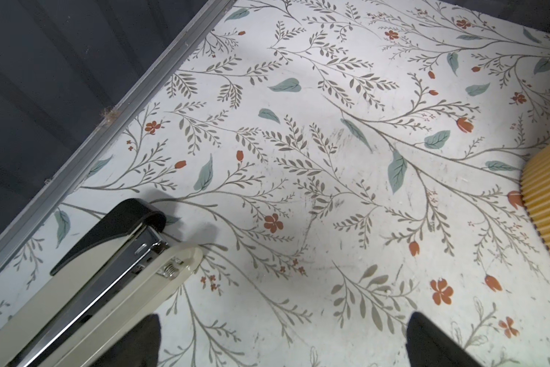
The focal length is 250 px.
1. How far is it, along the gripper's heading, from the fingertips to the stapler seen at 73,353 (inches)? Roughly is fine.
1 inch
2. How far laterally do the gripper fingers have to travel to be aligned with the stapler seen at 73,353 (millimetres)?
113 millimetres to the left
